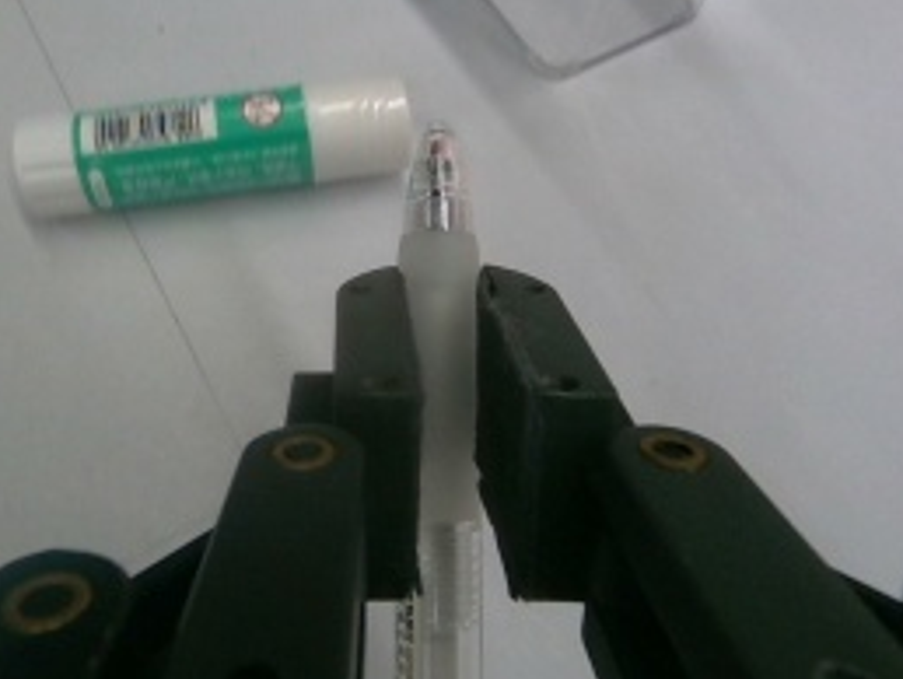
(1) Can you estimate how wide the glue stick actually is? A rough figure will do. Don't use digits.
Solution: twenty-four millimetres
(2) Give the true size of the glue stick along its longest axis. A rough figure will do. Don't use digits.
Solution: ninety-six millimetres
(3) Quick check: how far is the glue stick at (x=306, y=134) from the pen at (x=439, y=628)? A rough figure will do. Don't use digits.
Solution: one hundred twenty-five millimetres
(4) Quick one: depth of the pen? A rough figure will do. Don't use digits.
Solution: ninety-four millimetres
